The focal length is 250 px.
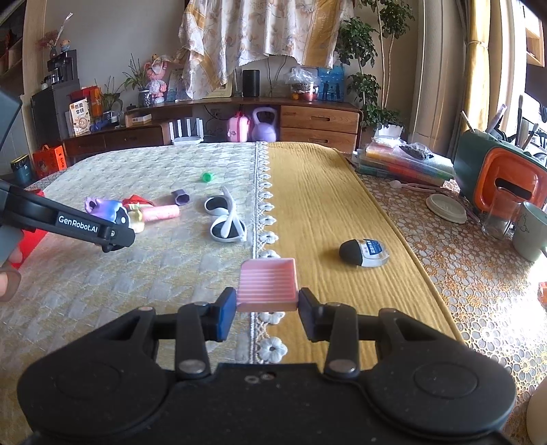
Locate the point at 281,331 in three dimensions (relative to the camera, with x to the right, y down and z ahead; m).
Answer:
(0.010, 0.076, 0.189)

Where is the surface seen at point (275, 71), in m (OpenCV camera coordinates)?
(0.048, -1.194, 1.605)

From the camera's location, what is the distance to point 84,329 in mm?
172

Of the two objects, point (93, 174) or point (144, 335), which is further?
point (93, 174)

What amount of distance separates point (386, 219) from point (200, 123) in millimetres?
1689

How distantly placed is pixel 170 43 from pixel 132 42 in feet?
1.297

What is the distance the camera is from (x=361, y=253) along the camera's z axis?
0.809 feet

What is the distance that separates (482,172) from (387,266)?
271mm

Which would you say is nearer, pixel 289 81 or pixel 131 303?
pixel 131 303

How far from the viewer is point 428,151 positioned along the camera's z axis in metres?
0.431

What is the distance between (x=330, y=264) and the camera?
25.4 cm

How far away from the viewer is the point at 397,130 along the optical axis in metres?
1.443

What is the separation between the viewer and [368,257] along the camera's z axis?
24.4cm

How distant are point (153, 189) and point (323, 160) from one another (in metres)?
0.340

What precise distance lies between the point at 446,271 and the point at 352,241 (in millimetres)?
127

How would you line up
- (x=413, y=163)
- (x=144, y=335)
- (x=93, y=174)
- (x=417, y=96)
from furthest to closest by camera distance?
(x=417, y=96) > (x=93, y=174) > (x=413, y=163) > (x=144, y=335)

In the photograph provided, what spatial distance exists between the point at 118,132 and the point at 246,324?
79.22 inches

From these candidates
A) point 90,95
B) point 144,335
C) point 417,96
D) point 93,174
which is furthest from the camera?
point 90,95

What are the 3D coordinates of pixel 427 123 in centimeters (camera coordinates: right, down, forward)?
(102.5, -70.9, 129.5)

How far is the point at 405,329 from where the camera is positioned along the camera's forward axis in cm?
7.5

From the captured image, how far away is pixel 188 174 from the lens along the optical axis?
0.441 m

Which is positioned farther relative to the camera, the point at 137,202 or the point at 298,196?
the point at 298,196

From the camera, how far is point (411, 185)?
431mm
